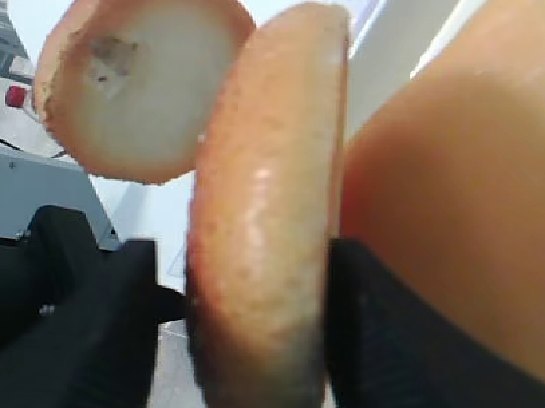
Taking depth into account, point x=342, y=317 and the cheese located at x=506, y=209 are 58 mm apart.
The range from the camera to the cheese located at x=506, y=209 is 147 mm.
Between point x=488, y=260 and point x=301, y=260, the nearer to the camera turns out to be point x=301, y=260.
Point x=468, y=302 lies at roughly 151 mm from the camera.
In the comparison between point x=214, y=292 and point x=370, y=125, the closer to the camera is point x=214, y=292.
